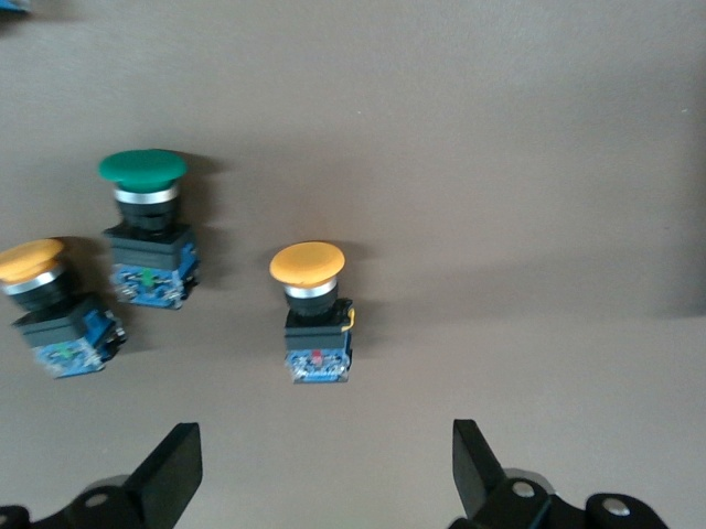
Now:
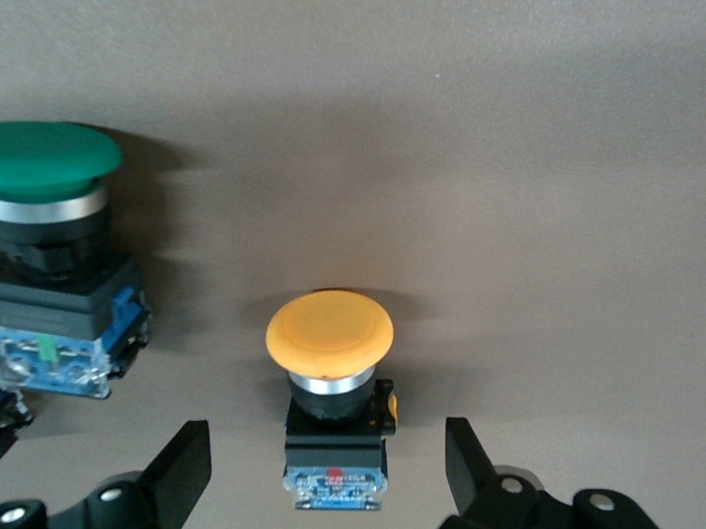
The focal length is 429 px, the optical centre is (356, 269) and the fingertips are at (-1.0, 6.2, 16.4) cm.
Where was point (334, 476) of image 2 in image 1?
[316, 356]
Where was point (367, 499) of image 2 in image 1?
[339, 374]
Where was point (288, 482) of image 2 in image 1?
[288, 362]
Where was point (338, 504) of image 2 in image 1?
[320, 378]
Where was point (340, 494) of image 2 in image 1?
[321, 370]
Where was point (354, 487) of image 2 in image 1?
[329, 365]
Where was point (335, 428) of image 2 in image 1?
[314, 323]
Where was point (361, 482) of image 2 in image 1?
[333, 360]
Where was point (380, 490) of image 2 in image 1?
[347, 370]
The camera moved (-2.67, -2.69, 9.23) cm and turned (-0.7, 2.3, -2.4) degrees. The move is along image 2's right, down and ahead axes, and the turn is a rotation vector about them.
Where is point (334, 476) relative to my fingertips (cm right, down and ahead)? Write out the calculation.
Match in image 1: (316, 356)
Lens distortion: small
Corrected for the turn = (316, 356) rotated by (0.7, -2.3, 2.4) degrees = (295, 349)
Parallax in y = 349 - 476 = -127 px
Pixels from centre = 349 - 269 = 80 px
Depth = (focal length * move down - pixels from centre * move ahead) / parallax = (429 * (-2.69) - 80 * 9.23) / (-127) = (-1154.01 - 738.4) / (-127) = -1892.41 / (-127) = 14.9 cm
Right of the camera = (x - centre x) * depth / focal length = (334 - 356) * 14.9 / 429 = -0.8 cm
Down from the camera = (y - centre y) * depth / focal length = (476 - 269) * 14.9 / 429 = 7.2 cm
Offset = (right, down, depth) - fingertips = (-0.8, 7.2, 14.9) - (-1.0, 6.2, 16.4) = (0.2, 1.0, -1.5) cm
Would the fingertips close on that exact spot? yes
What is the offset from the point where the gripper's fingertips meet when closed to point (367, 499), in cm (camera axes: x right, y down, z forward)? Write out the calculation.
Match in image 1: (339, 374)
Lens distortion: small
Corrected for the turn = (339, 374) rotated by (0.7, -2.3, 2.4) degrees = (318, 368)
Parallax in y = 368 - 499 = -131 px
Pixels from centre = 368 - 269 = 99 px
Depth = (focal length * move down - pixels from centre * move ahead) / parallax = (429 * (-2.69) - 99 * 9.23) / (-131) = (-1154.01 - 913.77) / (-131) = -2067.78 / (-131) = 15.8 cm
Right of the camera = (x - centre x) * depth / focal length = (367 - 356) * 15.8 / 429 = 0.4 cm
Down from the camera = (y - centre y) * depth / focal length = (499 - 269) * 15.8 / 429 = 8.5 cm
Offset = (right, down, depth) - fingertips = (0.4, 8.5, 15.8) - (-1.0, 6.2, 16.4) = (1.4, 2.3, -0.6) cm
Would the fingertips close on that exact spot? no
